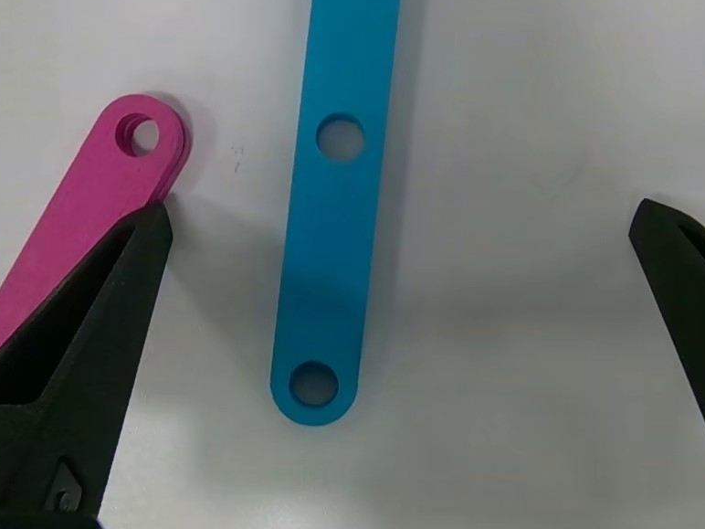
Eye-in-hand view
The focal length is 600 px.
Tell me how far into the scene the loose blue strip @ (337,190) sits, measured from the camera. Measure in millimeters. 120 mm
Please verify whether the lens is less than 230 mm from pixel (643,183). yes
what is distance of the loose pink strip @ (77,216) to the camera
Measure in millimeters. 121 mm
How far is pixel (251,61) from where the picture was taken in millimeters? 127 mm
Check: pixel (64,227) nearer than 70 mm to camera? no
What depth does the camera see pixel (384,296) at in millimeters? 128 mm
Work out how far pixel (461,49) is from the camera's viewpoint. Measure in millimeters. 126 mm
